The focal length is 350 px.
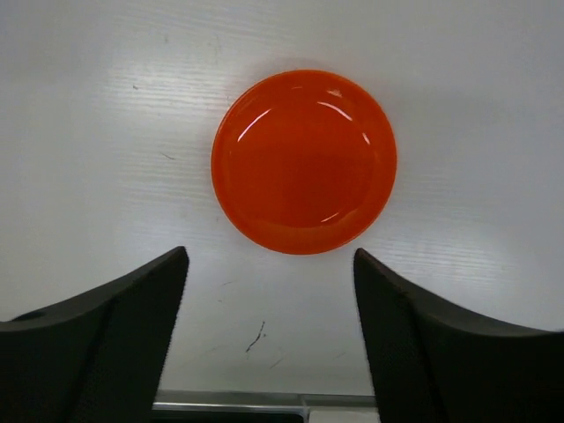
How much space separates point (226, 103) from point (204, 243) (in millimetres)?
124

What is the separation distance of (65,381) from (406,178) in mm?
290

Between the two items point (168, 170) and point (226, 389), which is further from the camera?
point (226, 389)

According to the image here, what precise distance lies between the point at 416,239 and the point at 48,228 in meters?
0.333

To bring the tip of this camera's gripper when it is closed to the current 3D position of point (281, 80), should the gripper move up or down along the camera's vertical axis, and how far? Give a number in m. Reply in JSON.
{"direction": "up", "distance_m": 0.119}

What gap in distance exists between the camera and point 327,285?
33.4 centimetres

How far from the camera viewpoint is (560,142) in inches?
11.88

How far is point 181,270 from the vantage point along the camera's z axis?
0.463ft

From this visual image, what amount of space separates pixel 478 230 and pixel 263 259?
0.205 metres

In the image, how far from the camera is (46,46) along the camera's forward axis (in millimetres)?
258

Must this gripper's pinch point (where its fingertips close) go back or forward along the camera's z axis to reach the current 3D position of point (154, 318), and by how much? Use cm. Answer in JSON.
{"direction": "back", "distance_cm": 3.7}

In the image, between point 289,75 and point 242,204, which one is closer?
point 289,75

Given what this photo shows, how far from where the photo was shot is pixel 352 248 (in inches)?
12.70

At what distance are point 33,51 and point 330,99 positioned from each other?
0.228 meters

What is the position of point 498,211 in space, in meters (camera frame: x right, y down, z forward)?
(0.201, -0.003, 0.319)

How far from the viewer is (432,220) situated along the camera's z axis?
31.9 cm

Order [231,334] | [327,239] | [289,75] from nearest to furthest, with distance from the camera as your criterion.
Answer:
[289,75]
[327,239]
[231,334]

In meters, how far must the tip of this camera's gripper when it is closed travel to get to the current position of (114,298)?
0.071

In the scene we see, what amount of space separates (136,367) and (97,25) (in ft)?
0.857

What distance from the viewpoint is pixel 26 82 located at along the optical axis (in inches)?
10.45

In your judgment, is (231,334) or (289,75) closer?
(289,75)

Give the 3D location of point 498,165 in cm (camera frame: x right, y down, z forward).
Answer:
(19.3, -4.4, 30.5)

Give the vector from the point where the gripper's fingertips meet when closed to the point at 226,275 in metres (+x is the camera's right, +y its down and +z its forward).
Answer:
(-0.046, 0.040, 0.175)

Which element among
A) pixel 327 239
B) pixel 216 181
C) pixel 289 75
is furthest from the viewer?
pixel 327 239

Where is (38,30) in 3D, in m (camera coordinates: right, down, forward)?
(-0.181, -0.137, 0.255)

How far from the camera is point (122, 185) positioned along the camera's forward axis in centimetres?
29.4

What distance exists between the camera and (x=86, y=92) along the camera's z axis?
0.270 m
